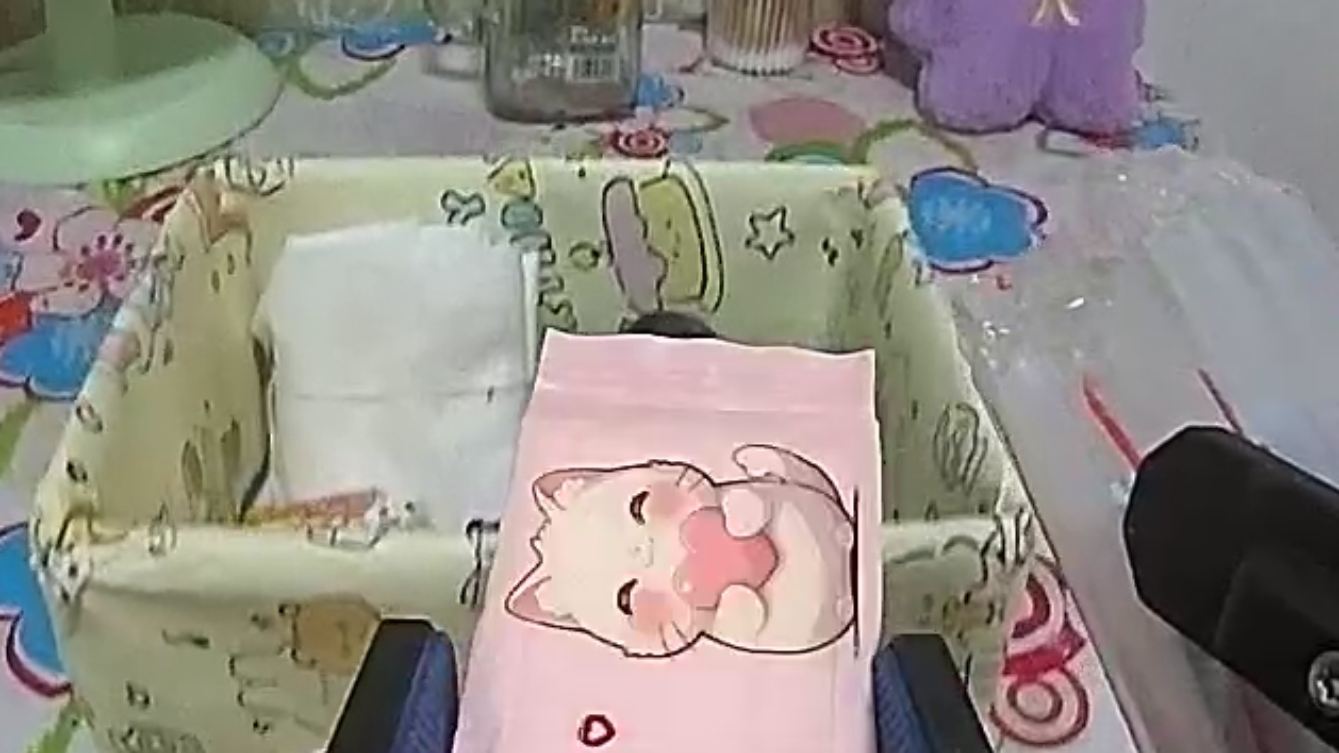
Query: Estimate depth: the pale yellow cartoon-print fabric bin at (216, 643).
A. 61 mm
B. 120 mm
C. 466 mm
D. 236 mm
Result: D
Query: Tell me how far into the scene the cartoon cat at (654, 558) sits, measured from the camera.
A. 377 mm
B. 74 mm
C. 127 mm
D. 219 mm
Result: C
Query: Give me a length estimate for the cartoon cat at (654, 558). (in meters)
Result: 0.032 m
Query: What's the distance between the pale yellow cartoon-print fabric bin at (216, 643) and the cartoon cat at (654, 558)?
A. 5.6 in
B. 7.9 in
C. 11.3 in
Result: A
